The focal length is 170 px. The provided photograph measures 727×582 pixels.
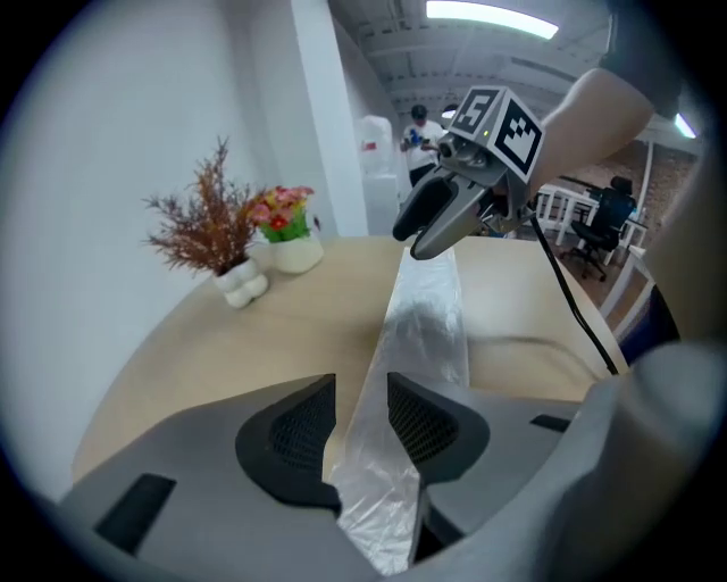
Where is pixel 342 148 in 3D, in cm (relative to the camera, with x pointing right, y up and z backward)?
(-8.8, 80.1, -81.3)

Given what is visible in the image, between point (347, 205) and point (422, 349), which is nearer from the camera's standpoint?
point (422, 349)

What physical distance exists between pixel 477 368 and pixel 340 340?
0.171 m

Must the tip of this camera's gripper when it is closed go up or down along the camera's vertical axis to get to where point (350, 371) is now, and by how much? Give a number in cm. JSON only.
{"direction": "down", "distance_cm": 4.2}

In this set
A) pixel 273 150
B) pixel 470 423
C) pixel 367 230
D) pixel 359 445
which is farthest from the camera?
pixel 367 230

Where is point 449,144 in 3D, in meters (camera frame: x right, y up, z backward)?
(0.097, 0.153, -0.137)

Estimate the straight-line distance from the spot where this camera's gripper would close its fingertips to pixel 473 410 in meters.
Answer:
0.070

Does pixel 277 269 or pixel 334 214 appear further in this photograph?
pixel 334 214

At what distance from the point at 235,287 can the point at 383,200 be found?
132.1 cm

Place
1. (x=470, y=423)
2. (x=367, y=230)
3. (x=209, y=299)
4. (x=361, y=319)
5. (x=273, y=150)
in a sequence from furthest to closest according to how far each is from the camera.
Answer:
(x=367, y=230), (x=273, y=150), (x=209, y=299), (x=361, y=319), (x=470, y=423)

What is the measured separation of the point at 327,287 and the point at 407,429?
0.271 metres

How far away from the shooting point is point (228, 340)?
250mm

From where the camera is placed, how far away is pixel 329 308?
275mm

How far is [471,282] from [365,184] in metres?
1.288

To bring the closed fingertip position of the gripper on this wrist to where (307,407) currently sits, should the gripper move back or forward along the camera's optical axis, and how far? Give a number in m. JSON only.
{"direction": "back", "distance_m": 0.042}

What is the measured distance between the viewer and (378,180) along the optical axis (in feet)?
3.956

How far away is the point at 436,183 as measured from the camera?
179 millimetres

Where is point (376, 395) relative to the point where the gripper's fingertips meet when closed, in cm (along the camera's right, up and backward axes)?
(1.1, -5.7, -5.0)

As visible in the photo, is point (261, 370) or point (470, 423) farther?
point (261, 370)

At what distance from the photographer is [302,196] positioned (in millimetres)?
286

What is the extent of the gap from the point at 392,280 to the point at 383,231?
1.298m

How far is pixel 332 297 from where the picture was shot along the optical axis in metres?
0.295

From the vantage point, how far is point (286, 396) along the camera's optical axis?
2.64 inches

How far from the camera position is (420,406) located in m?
0.068

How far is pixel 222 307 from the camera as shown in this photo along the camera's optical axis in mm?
329

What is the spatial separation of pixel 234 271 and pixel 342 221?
737 millimetres

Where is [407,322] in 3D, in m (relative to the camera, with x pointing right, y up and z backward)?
(0.068, -0.046, -0.227)
